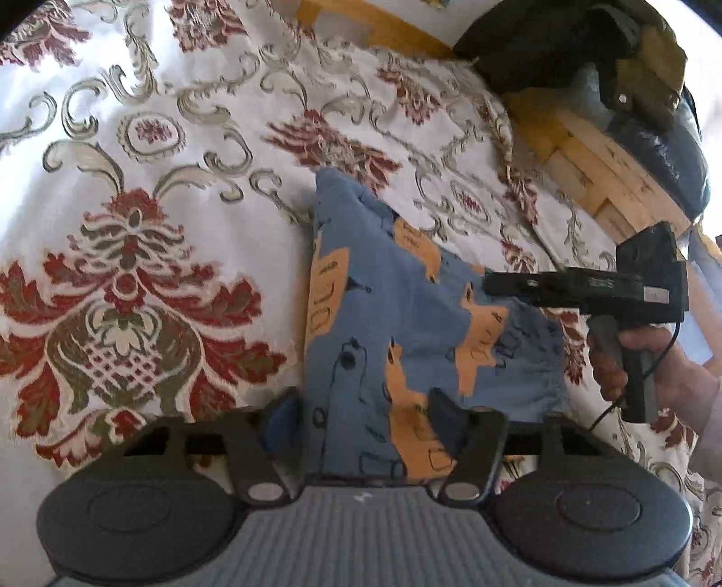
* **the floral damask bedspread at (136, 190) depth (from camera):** 0.17 metres.
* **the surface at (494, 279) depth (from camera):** 0.24 metres.
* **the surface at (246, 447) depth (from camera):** 0.07 metres.
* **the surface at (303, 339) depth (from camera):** 0.18 metres.
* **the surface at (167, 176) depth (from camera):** 0.19 metres.
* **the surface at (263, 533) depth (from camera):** 0.05 metres.
